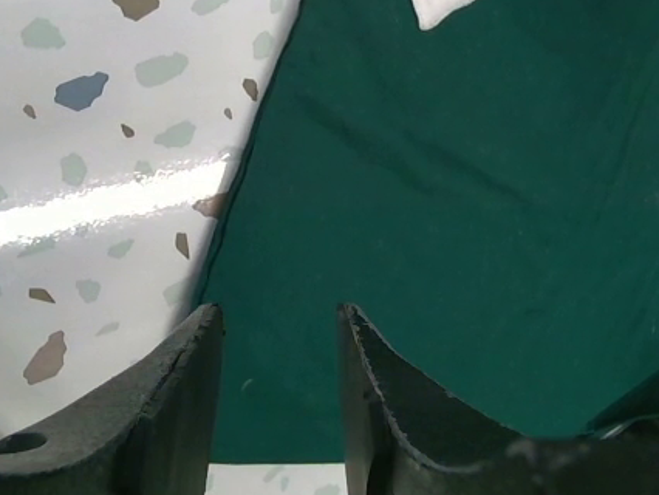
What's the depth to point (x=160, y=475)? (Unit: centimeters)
8.0 cm.
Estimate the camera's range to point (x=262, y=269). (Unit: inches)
10.7 in.
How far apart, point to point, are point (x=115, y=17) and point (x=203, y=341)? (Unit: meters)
0.140 m.
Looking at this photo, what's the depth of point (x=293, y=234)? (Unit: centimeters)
27.6 cm.
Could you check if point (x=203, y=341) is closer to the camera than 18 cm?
Yes.
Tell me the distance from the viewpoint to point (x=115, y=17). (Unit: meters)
0.203 m.
